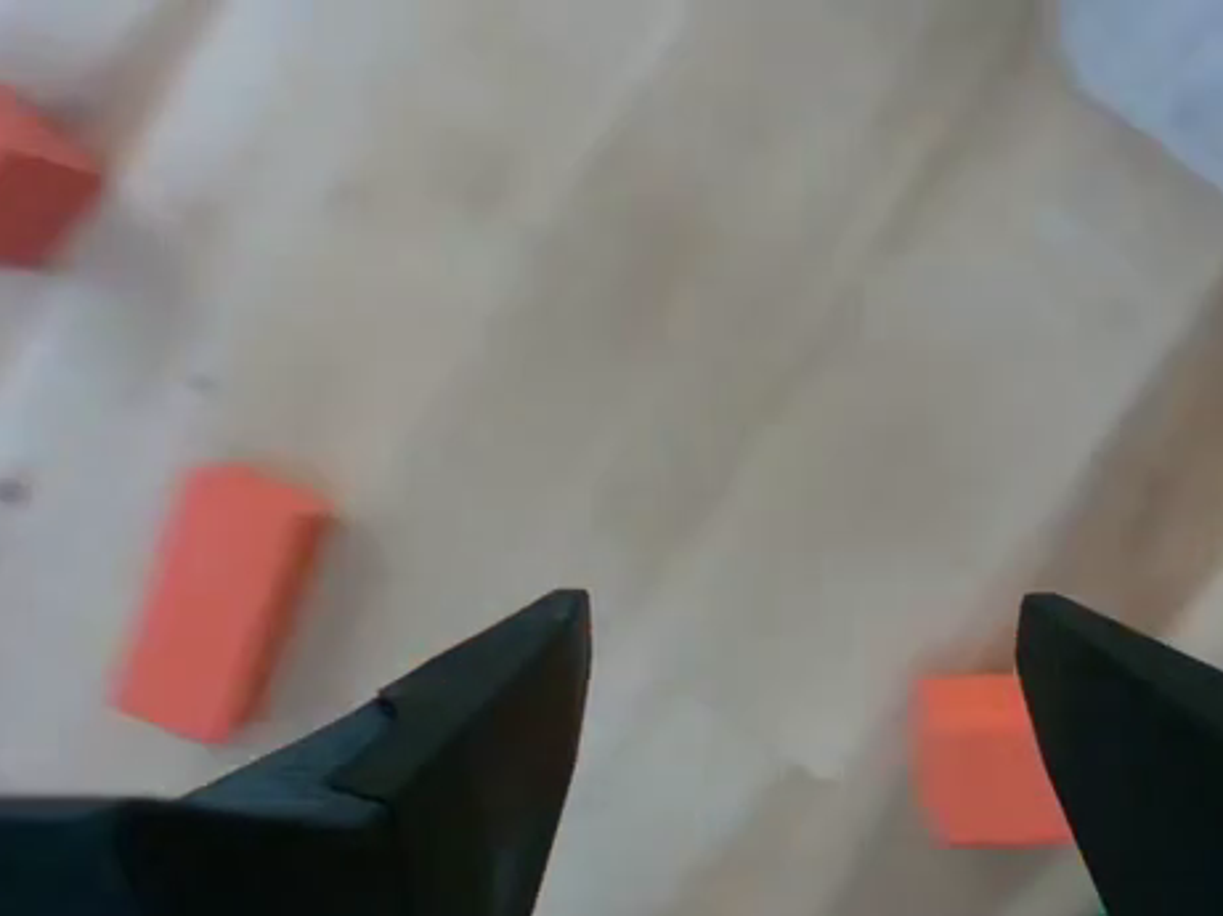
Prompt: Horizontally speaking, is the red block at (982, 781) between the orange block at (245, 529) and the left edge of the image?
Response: no

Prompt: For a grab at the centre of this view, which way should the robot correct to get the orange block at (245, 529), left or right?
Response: left

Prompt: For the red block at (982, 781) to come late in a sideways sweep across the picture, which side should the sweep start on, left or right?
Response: left

